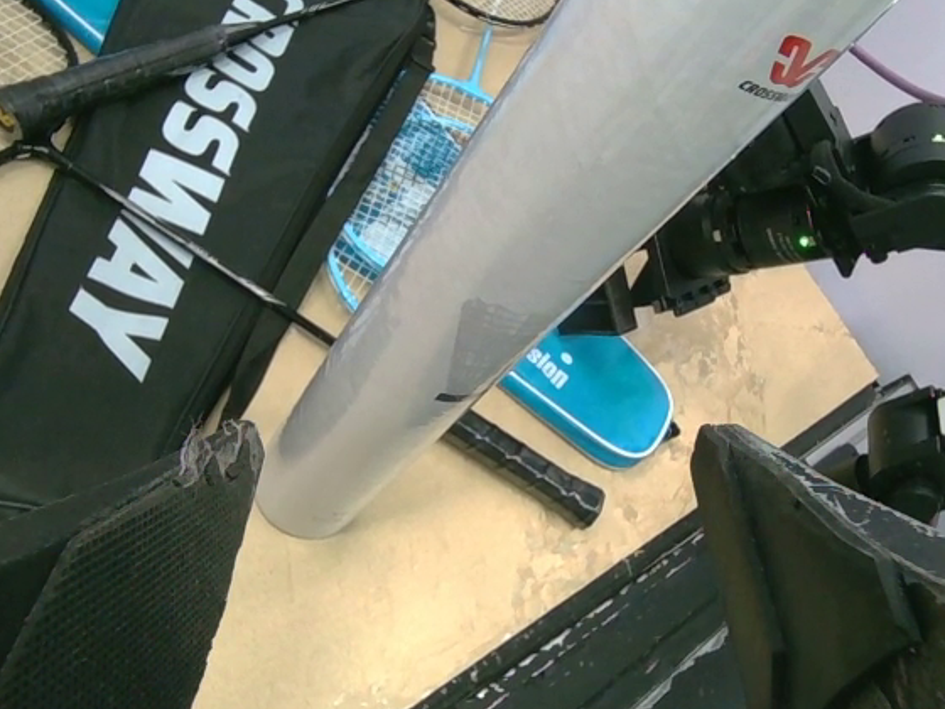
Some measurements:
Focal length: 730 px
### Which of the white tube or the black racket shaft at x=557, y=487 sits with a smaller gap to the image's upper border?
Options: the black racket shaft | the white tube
the white tube

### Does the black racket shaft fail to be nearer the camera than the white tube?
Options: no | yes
yes

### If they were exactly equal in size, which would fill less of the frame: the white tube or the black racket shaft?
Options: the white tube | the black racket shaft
the black racket shaft

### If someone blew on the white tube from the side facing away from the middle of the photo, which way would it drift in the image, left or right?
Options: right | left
left

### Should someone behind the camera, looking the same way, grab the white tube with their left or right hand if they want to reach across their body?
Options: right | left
left

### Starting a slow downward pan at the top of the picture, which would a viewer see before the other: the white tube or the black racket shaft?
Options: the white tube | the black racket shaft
the white tube

